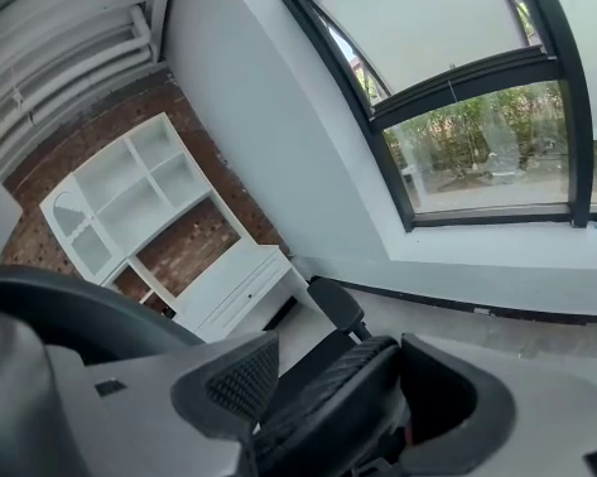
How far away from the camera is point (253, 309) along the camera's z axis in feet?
5.407

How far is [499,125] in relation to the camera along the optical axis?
0.477m

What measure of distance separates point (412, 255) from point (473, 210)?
0.434m

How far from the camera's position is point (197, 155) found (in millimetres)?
1481

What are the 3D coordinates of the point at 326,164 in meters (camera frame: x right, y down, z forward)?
(0.120, -0.344, 0.855)

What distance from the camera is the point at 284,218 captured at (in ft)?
5.062

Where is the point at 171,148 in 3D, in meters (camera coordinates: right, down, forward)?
(-0.953, -0.650, 1.267)

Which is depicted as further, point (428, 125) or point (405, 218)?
point (405, 218)

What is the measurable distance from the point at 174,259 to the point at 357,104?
1576 mm

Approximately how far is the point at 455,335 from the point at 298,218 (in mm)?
1220

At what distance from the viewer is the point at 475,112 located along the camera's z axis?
0.530 m

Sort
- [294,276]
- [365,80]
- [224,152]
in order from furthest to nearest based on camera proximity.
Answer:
[224,152] → [294,276] → [365,80]

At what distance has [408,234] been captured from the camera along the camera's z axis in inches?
40.50

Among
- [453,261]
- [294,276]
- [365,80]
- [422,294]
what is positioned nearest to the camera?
[453,261]

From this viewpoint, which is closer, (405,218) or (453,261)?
(453,261)

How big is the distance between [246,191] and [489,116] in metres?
1.737

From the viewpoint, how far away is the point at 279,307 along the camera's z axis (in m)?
1.774

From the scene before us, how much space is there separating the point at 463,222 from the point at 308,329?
4.390 feet

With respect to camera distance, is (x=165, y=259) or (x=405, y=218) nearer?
(x=405, y=218)

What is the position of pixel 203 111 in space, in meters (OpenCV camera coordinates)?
(-0.775, -0.978, 1.334)

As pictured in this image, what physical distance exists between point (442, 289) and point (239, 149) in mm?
1575

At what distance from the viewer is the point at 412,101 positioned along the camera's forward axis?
61.0 cm

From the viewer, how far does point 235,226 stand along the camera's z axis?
1495 mm
